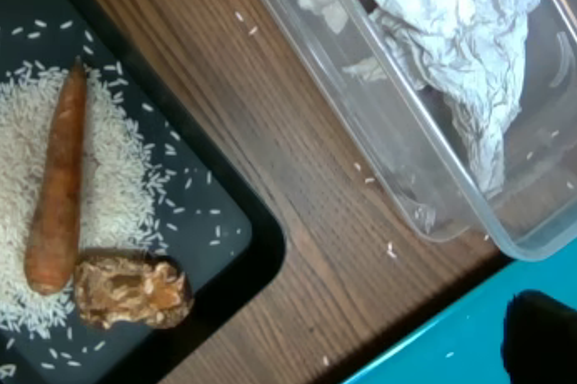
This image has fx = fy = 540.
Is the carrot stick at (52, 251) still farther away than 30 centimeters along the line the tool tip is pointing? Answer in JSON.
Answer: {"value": false}
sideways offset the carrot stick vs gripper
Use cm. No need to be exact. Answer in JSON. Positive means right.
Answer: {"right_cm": -10}
